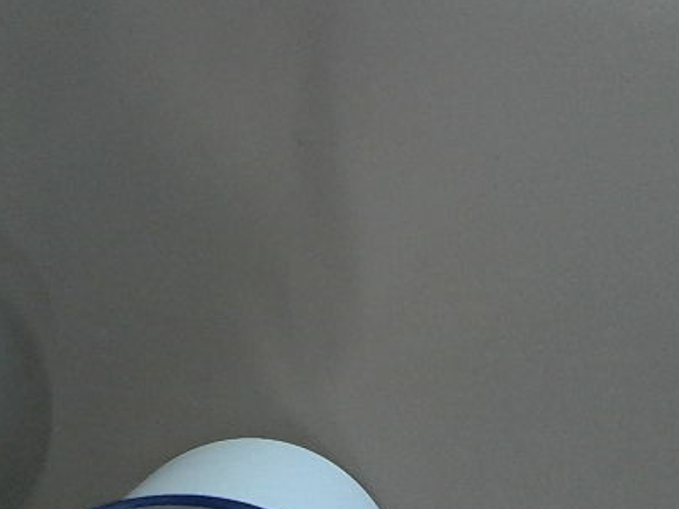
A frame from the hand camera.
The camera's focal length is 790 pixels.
- distance camera to point column 472, row 94 (inches): 10.3
- point column 43, row 469 depth value (inches): 10.4
- camera range to point column 279, row 314 (inches): 10.3
- point column 540, row 158 distance from viewpoint (inches): 10.2
